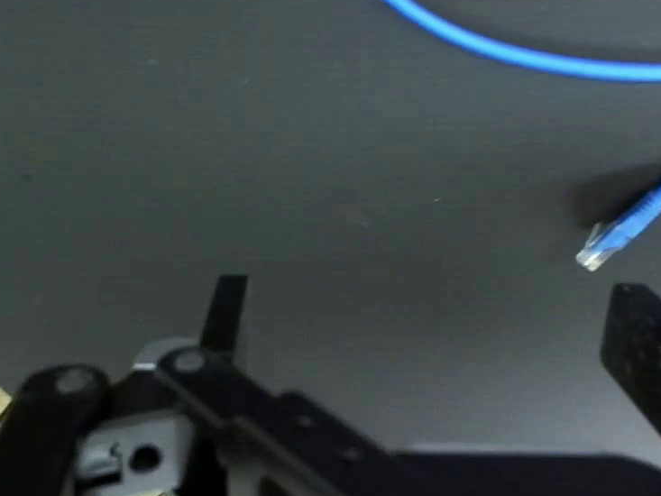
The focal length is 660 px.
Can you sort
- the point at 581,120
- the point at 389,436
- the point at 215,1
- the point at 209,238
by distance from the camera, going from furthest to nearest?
the point at 389,436 → the point at 209,238 → the point at 215,1 → the point at 581,120

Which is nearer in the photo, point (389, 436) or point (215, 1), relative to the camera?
point (215, 1)

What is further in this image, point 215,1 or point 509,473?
point 215,1

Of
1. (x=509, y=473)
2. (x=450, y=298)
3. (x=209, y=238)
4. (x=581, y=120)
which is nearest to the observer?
(x=509, y=473)

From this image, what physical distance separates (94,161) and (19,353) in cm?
20.8

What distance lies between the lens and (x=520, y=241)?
0.319 m

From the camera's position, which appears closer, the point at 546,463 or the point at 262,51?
the point at 546,463

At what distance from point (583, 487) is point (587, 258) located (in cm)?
23.3

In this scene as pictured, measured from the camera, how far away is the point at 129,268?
42.4 centimetres

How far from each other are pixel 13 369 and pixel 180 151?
279 mm

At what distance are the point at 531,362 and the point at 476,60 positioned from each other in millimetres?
160

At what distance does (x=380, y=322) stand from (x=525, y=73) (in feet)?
0.517

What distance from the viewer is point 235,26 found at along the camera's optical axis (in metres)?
0.316

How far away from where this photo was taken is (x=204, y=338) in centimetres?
12.7

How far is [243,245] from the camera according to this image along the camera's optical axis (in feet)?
1.250

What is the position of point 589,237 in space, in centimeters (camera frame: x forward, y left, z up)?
(30.6, -11.7, 0.5)

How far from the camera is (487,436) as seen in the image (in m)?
0.386

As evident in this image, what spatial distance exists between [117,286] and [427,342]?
20.8 centimetres

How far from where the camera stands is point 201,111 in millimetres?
346

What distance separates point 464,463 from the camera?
0.096 meters

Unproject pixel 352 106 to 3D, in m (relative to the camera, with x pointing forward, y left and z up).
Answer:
(0.315, -0.010, 0.068)

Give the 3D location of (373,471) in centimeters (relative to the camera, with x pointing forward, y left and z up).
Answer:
(8.4, -0.5, -2.8)

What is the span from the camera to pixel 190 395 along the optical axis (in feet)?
0.348
